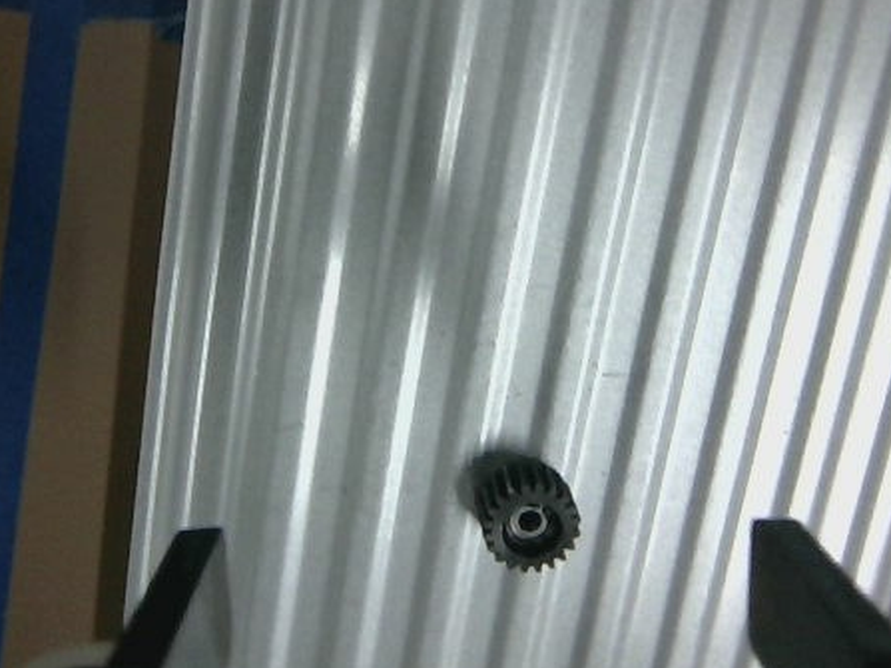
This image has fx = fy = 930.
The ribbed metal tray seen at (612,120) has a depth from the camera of 0.20 m.
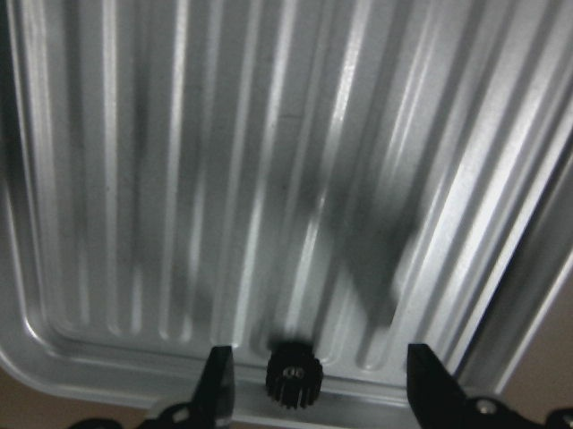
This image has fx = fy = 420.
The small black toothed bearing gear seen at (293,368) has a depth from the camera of 0.16 m.
